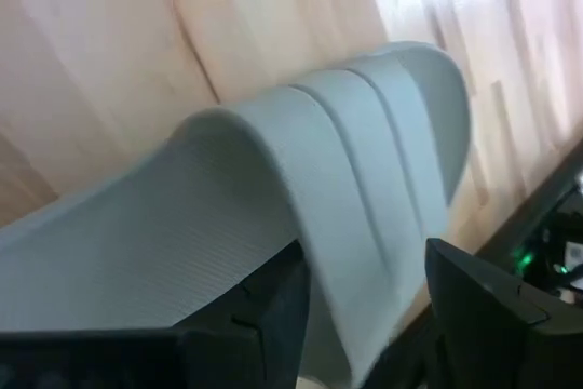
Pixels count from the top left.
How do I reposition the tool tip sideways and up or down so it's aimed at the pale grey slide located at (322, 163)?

1.7 centimeters left and 2.9 centimeters up.

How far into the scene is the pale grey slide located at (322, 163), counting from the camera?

9.8 centimeters.

